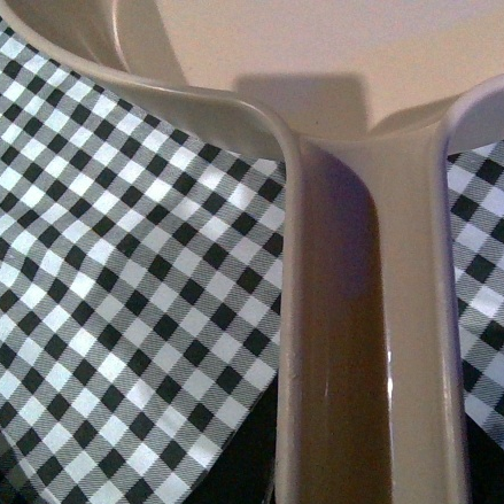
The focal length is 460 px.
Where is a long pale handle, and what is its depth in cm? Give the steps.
Pixel: (372, 458)
Endpoints: (283, 349), (456, 338)
Apparent size = sqrt((456 - 283)^2 + (349 - 338)^2) = 173 px
Physical size ≈ 2.8 cm
Depth = focal length * physical size / apparent size = 460 * 2.8 / 173 = 7.4 cm
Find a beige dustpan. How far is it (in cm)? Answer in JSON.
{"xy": [359, 92], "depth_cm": 15.2}
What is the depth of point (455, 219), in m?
0.200
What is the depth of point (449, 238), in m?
0.077
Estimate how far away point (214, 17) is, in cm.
16.6
